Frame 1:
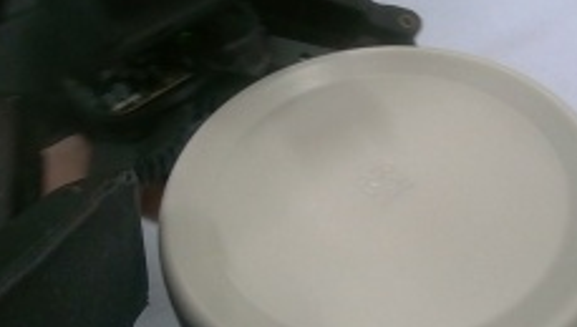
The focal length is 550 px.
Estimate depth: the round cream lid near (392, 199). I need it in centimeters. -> 8.2 centimetres
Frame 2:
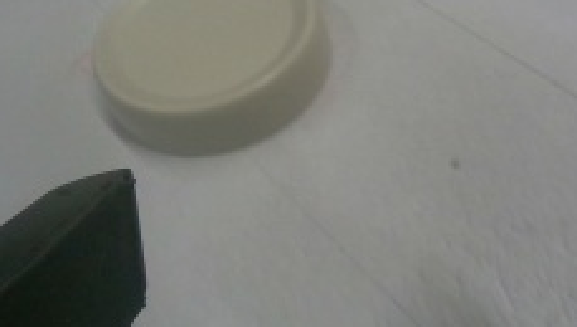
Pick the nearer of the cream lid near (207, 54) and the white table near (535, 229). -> the white table
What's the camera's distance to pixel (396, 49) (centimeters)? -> 20.2 centimetres
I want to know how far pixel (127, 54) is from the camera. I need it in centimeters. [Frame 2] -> 20.3 centimetres
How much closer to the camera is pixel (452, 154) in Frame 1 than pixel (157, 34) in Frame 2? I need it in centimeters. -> 12.0 centimetres
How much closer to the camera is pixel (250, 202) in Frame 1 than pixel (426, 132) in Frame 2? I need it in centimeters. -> 9.5 centimetres
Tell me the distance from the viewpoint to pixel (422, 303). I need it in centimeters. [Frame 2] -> 15.0 centimetres
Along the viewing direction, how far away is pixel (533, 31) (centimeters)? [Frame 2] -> 19.3 centimetres
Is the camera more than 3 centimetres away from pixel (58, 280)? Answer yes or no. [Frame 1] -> yes
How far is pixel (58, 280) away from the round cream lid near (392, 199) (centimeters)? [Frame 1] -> 4.5 centimetres
